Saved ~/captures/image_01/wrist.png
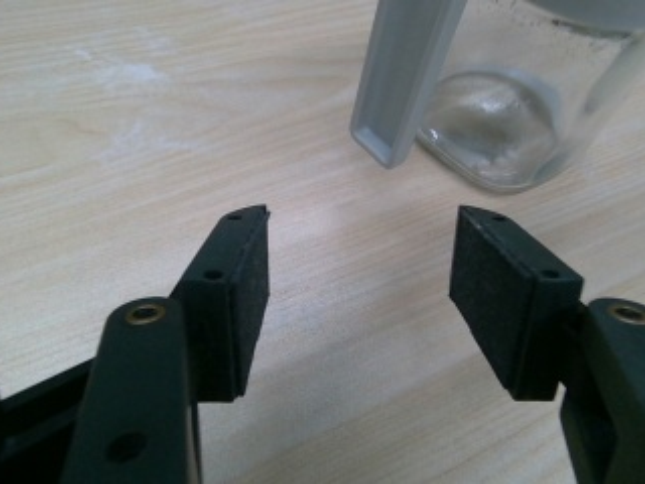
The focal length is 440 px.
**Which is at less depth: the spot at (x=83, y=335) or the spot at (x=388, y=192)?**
The closer one is the spot at (x=83, y=335).

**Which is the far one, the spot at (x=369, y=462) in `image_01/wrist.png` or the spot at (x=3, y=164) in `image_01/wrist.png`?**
The more distant is the spot at (x=3, y=164) in `image_01/wrist.png`.

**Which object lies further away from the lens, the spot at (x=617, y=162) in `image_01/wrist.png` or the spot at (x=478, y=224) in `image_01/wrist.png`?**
The spot at (x=617, y=162) in `image_01/wrist.png` is further.

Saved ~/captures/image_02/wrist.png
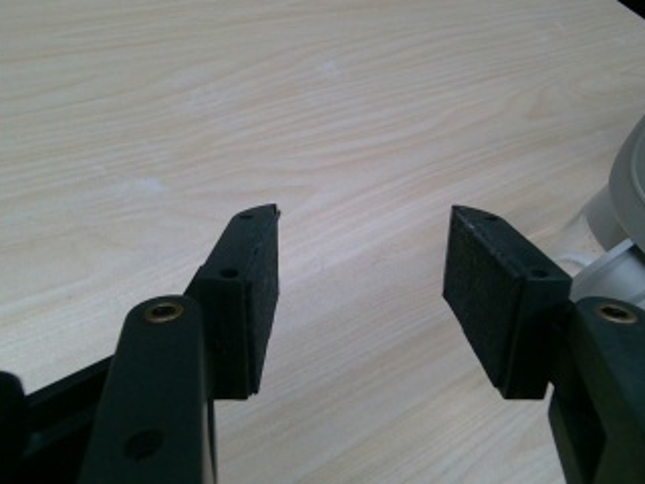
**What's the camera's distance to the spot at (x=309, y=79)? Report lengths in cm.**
I'd say 32.3 centimeters.

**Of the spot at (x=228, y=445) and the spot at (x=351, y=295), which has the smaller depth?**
Should be the spot at (x=228, y=445).

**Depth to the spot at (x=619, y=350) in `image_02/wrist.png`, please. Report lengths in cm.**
Close to 6.3 centimeters.

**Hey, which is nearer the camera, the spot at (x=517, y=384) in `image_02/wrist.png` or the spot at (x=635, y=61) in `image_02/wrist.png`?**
The spot at (x=517, y=384) in `image_02/wrist.png` sits closer.

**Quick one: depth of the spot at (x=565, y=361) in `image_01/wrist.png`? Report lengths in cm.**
Estimated at 7.7 centimeters.

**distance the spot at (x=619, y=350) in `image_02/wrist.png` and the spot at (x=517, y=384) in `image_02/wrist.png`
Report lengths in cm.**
Estimated: 2.5 centimeters.

